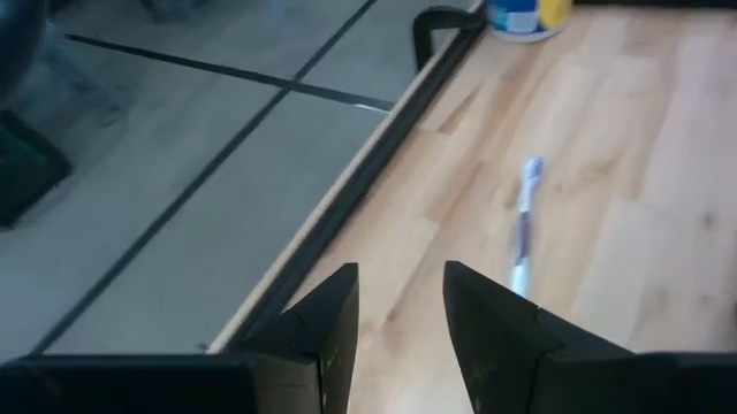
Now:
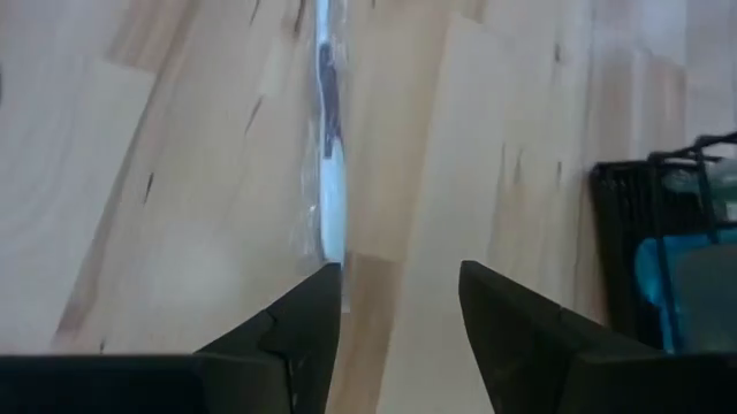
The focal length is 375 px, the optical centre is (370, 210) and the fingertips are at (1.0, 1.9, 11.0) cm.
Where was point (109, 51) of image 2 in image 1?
[424, 214]
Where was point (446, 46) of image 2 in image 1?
[607, 215]
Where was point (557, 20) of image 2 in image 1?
[710, 197]
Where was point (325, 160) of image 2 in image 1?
[515, 266]
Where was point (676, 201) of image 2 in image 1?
out of view
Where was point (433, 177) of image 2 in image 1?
[590, 286]
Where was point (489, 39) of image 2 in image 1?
[644, 211]
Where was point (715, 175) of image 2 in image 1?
out of view
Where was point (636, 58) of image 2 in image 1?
out of view
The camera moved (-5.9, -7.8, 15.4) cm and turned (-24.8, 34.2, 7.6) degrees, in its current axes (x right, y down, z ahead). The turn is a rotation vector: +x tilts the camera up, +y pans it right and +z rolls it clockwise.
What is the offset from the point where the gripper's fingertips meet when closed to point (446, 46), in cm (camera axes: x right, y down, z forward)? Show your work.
Match in image 1: (607, 215)
Lens distortion: small
Without the rotation = (607, 215) rotated by (24.8, -34.2, -7.6) degrees = (352, 36)
Shift in x = 352 - 446 = -94 px
Pixels from centre = 352 - 370 = -18 px
Depth = (focal length · move right - pixels from centre · move ahead) / shift = (375 · (-5.9) - (-18) · 15.4) / (-94) = (-2212.5 - (-277.2)) / (-94) = -1935.3 / (-94) = 20.6 cm
Right of the camera = (x - centre x) · depth / focal length = (446 - 370) · 20.6 / 375 = 4.2 cm
Down from the camera = (y - centre y) · depth / focal length = (46 - 210) · 20.6 / 375 = -9.0 cm
Offset = (right, down, depth) - fingertips = (4.2, -9.0, 20.6) - (1.0, 1.9, 11.0) = (3.2, -10.9, 9.6) cm
Between the fingers? no
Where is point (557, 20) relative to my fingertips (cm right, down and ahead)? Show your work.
Match in image 1: (710, 197)
Lens distortion: small
Without the rotation = (710, 197) rotated by (24.8, -34.2, -7.6) degrees = (425, 19)
Shift in x = 425 - 557 = -132 px
Pixels from centre = 425 - 370 = 55 px
Depth = (focal length · move right - pixels from centre · move ahead) / shift = (375 · (-5.9) - 55 · 15.4) / (-132) = (-2212.5 - 847) / (-132) = -3059.5 / (-132) = 23.2 cm
Right of the camera ≈ 11.7 cm
Down from the camera ≈ -12.0 cm
Offset = (right, down, depth) - fingertips = (11.7, -12.0, 23.2) - (1.0, 1.9, 11.0) = (10.7, -13.9, 12.2) cm
Between the fingers? no
